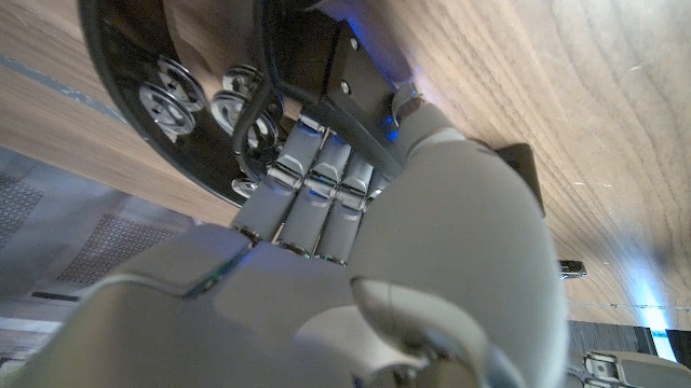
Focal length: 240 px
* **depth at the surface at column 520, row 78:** 5 inches
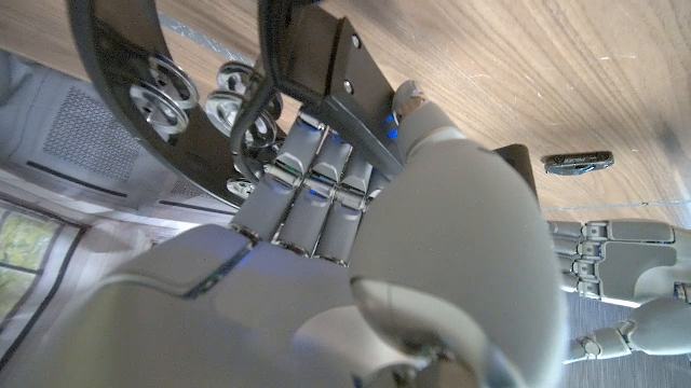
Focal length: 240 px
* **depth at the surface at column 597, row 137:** 12 inches
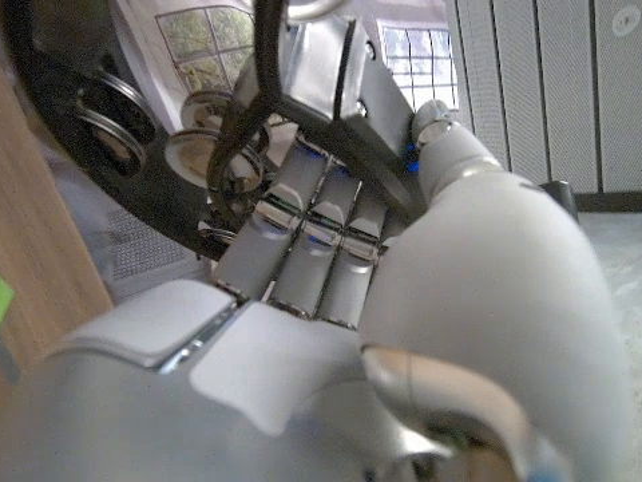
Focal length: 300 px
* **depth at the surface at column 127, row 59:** 20 inches
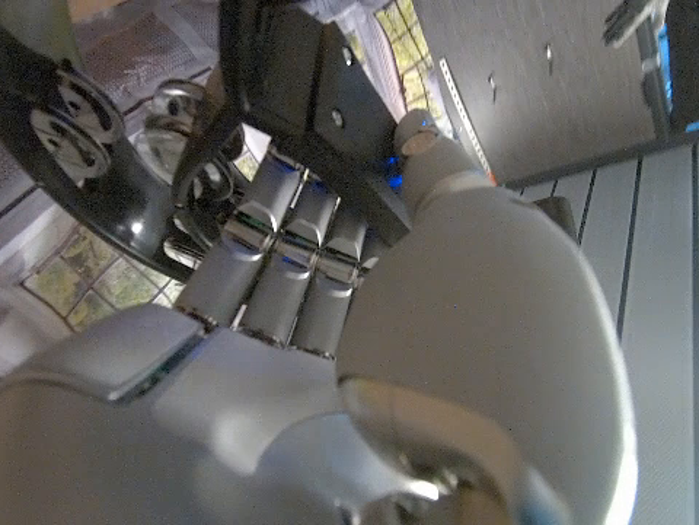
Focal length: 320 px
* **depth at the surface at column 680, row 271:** 53 inches
